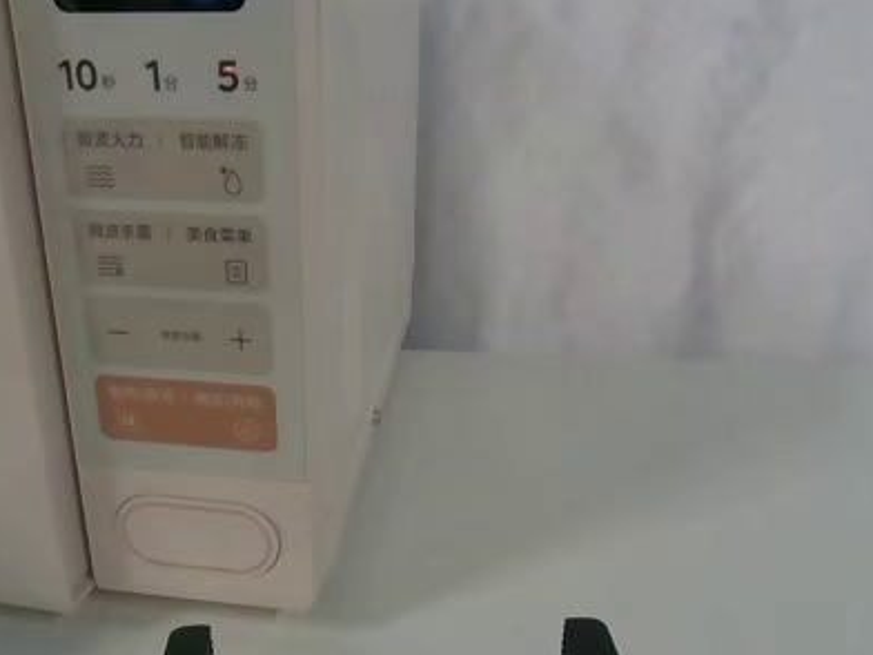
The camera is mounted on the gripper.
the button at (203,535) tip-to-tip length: 5.6cm
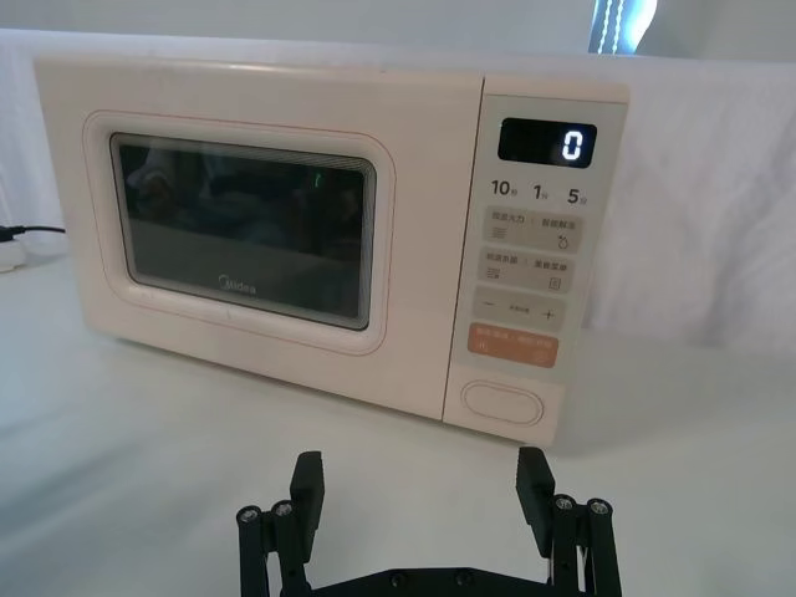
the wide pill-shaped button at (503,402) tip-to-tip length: 5.8cm
